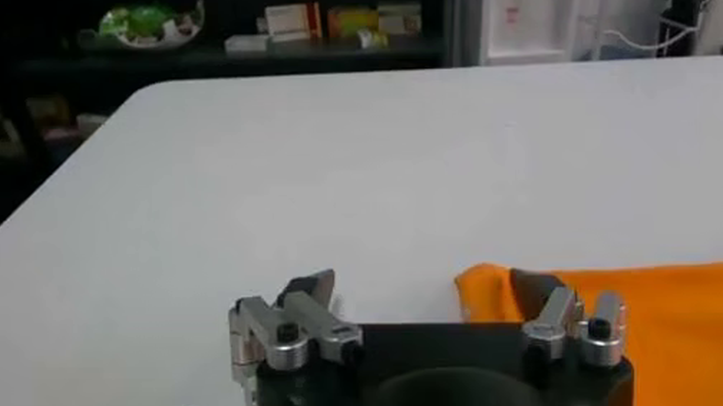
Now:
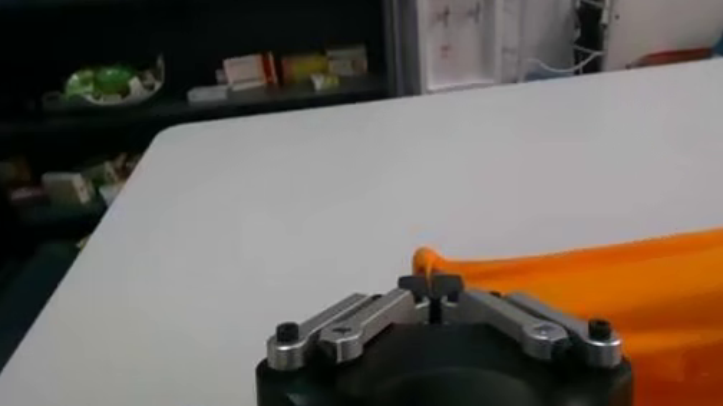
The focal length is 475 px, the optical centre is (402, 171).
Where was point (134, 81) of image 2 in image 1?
[169, 24]
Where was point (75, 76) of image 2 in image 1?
[109, 14]
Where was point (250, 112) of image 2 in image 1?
[290, 67]
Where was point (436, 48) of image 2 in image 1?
[502, 9]
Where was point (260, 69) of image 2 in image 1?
[304, 20]
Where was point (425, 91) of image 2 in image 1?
[483, 59]
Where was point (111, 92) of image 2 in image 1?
[146, 34]
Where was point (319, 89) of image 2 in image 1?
[365, 47]
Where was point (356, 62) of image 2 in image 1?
[409, 20]
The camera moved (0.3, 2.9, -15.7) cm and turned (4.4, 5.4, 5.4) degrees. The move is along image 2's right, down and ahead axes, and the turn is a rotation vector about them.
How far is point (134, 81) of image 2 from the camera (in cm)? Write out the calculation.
Match in image 1: (169, 24)
Lens distortion: small
With the camera's turn undone = (169, 24) rotated by (-4.4, -5.4, -5.4) degrees = (104, 82)
Parallax in x = 104 - 134 = -30 px
Pixels from centre = 104 - 402 = -298 px
Depth = (focal length * move right - pixels from centre * move ahead) / parallax = (475 * 0.3 - (-298) * (-15.7)) / (-30) = (142.5 - 4678.6) / (-30) = -4536.1 / (-30) = 151.2 cm
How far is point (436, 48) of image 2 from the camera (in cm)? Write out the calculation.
Match in image 1: (502, 9)
Lens distortion: small
With the camera's turn undone = (502, 9) rotated by (-4.4, -5.4, -5.4) degrees = (441, 44)
Parallax in x = 441 - 436 = 5 px, too small to triangulate
Estimated depth ≈ 157.2 cm
